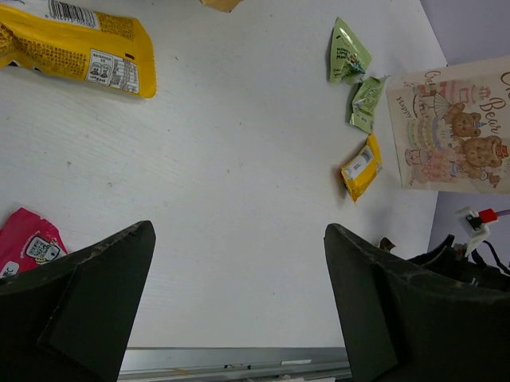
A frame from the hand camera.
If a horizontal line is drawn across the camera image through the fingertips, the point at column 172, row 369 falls below it.
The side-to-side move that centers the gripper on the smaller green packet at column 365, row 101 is 0.189 m to the right.
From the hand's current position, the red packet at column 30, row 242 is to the left.
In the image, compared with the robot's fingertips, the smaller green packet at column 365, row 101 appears higher.
